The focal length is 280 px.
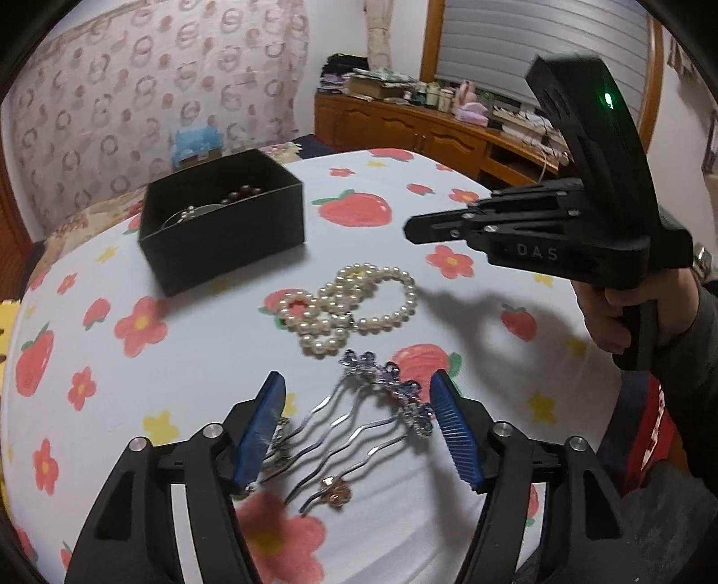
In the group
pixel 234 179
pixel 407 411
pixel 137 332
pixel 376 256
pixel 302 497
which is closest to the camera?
pixel 302 497

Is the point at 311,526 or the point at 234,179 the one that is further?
the point at 234,179

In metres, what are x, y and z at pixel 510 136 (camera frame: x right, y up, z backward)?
(0.825, 0.914, -1.120)

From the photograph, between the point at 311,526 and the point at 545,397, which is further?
the point at 545,397

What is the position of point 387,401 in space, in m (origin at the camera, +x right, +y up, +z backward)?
(0.016, -0.053, -0.145)

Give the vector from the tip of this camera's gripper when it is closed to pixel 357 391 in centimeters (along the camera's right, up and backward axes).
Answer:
(0.0, -1.3, -1.8)

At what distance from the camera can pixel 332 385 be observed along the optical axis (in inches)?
5.88

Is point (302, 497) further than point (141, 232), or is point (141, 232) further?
point (141, 232)

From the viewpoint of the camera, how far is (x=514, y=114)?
3.728ft

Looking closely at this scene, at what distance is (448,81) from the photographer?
1354mm

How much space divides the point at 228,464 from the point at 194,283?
0.544 feet

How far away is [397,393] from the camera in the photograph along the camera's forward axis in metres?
0.137

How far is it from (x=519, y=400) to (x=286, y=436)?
14.2 centimetres

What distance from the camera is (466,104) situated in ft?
3.501

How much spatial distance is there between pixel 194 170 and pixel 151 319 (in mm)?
162

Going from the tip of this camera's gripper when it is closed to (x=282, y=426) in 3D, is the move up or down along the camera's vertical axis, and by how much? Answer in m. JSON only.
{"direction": "down", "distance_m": 0.028}

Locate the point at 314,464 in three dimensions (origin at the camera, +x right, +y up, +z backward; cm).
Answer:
(-2.2, -7.9, -11.9)

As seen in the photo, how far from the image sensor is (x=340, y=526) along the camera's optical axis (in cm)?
9.9

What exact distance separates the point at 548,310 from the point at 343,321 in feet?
0.600

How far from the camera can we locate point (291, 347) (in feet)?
0.537

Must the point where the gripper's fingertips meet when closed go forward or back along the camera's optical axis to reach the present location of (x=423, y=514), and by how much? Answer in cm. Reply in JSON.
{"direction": "back", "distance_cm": 2.7}

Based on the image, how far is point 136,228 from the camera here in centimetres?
24.2

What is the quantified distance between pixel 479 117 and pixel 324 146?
0.828 m

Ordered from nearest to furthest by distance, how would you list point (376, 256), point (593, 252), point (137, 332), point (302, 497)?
1. point (593, 252)
2. point (302, 497)
3. point (137, 332)
4. point (376, 256)

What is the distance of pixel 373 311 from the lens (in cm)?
18.8

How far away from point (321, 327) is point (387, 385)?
5.7cm

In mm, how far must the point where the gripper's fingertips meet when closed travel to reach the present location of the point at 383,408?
28
